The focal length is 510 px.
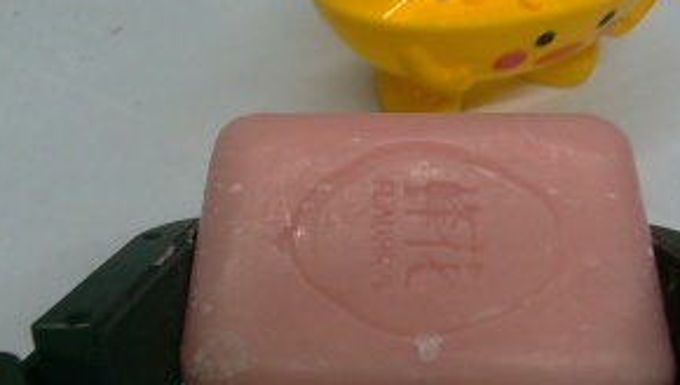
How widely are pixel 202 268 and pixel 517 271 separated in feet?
0.162

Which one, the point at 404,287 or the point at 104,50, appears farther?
the point at 104,50

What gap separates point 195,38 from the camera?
0.209 metres

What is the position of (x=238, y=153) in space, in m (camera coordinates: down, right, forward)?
(-0.007, -0.017, 0.089)

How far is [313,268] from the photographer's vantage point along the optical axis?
7.9cm

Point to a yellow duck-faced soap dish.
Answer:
(502, 8)

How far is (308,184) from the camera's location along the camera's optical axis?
85 mm

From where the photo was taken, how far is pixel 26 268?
0.527ft

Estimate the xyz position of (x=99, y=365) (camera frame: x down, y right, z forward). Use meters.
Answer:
(0.021, -0.029, 0.062)

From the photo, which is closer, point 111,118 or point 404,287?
point 404,287

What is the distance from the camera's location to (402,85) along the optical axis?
0.172 metres

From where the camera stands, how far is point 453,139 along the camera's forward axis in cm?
8.6

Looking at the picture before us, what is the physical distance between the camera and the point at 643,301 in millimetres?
74

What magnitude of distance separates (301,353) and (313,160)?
0.104ft

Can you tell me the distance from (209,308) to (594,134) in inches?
2.75

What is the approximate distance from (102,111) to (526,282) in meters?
0.169

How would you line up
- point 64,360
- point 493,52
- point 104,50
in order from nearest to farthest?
point 64,360
point 493,52
point 104,50

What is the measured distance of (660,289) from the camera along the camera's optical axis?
0.078 m
